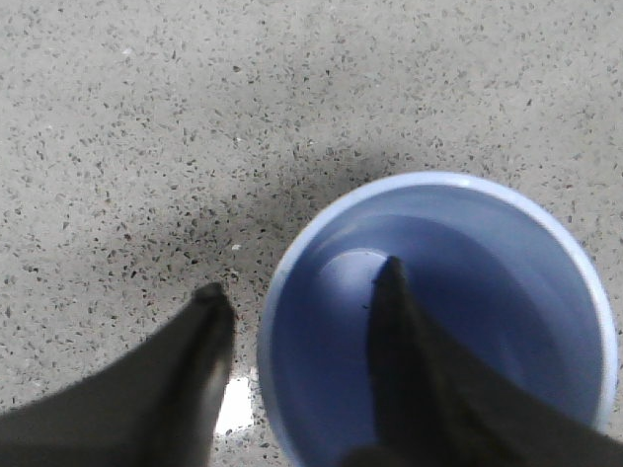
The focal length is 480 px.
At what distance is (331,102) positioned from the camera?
0.22 m

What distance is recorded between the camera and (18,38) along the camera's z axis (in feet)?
0.70

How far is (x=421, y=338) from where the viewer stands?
3.73 inches

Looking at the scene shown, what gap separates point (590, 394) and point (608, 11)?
19.9 cm

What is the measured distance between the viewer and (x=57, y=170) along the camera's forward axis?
21.0 cm

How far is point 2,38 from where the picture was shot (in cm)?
21.3

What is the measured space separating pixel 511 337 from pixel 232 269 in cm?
11.6

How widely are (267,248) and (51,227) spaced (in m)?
0.09

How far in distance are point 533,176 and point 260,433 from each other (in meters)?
0.16

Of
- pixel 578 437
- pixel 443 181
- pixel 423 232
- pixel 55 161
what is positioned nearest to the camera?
pixel 578 437

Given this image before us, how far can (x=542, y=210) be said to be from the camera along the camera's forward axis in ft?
0.36

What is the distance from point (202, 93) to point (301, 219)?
72 millimetres

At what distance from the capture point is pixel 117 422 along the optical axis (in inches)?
2.61

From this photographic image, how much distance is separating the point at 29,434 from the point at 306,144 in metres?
0.17

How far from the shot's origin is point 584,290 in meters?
0.11

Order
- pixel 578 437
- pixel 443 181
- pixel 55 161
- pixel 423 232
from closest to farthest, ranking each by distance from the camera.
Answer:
pixel 578 437, pixel 443 181, pixel 423 232, pixel 55 161

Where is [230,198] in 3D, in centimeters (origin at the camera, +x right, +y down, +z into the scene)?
(-3.6, -1.5, 21.2)

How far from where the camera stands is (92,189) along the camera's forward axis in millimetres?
210

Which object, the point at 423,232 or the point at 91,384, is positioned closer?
the point at 91,384

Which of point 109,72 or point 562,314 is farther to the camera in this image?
point 109,72

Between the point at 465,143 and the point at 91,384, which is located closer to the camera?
the point at 91,384

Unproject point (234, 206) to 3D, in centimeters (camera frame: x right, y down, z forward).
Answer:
(-3.4, -1.2, 21.2)

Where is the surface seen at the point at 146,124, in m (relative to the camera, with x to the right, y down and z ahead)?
(-0.073, -0.048, 0.213)
